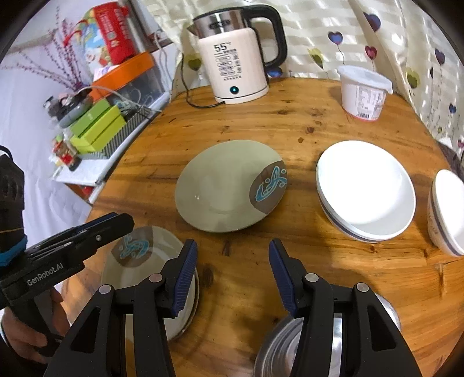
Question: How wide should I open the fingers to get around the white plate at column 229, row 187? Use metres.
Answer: I'd put it at 0.147 m.

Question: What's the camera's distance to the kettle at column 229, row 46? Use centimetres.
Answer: About 26.5 cm.

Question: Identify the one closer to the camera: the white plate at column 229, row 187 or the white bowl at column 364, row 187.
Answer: The white bowl is nearer the lens.

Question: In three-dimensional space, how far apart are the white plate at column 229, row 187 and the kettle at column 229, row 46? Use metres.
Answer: 0.294 m

